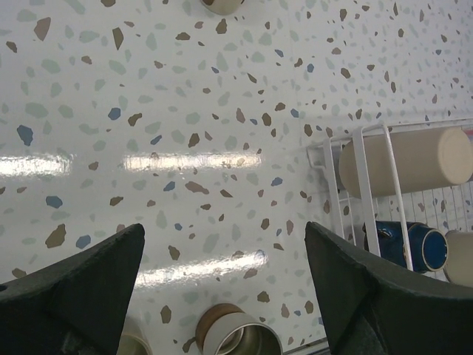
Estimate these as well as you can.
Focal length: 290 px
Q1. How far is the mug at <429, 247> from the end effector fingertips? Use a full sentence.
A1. The mug at <429, 247> lies roughly 30.8cm from the fingertips.

